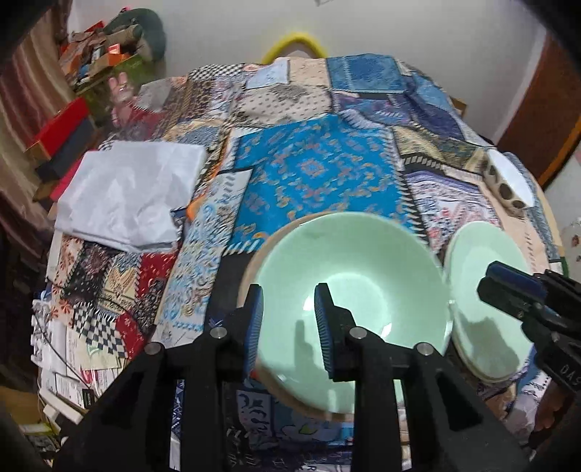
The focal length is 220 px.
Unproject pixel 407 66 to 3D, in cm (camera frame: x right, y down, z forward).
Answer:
(42.9, -61.8, 55.8)

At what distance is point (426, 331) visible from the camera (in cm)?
13.1

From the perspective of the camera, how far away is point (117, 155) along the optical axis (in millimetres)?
423

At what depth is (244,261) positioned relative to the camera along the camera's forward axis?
200 mm

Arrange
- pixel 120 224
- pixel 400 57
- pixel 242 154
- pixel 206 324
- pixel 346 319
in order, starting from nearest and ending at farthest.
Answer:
pixel 346 319, pixel 206 324, pixel 242 154, pixel 120 224, pixel 400 57

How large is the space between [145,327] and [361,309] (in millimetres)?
320

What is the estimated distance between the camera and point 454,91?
117.7 cm

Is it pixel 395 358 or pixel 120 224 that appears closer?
pixel 395 358

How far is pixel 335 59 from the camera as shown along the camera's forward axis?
2.005 ft

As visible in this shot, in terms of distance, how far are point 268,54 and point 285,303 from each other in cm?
154.1

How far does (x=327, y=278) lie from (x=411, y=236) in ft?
0.246

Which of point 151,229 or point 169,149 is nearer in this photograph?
point 151,229

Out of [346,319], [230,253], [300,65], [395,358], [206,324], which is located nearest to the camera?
[395,358]

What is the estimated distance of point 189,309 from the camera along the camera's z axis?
7.81 inches

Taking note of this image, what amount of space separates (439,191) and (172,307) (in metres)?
0.372

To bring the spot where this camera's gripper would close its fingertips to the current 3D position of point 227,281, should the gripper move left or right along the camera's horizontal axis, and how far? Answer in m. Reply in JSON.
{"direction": "left", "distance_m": 0.059}

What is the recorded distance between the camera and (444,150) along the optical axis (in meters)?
0.303

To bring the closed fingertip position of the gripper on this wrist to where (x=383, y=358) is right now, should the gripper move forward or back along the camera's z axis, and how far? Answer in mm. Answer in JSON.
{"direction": "back", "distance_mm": 68}

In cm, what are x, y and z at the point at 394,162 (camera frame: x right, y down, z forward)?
(15.6, -10.8, 30.0)

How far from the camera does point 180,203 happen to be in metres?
0.423

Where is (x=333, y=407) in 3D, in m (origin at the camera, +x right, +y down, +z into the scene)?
(0.025, 0.102, 0.101)

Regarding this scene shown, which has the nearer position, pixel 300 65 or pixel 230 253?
pixel 230 253

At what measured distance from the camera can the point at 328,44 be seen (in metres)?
1.037

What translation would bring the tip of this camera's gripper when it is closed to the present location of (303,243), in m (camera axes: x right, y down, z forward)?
(0.008, -0.028, 0.022)

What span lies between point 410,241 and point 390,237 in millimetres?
17

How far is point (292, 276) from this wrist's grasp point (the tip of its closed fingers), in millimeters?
20

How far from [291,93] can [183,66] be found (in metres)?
1.273
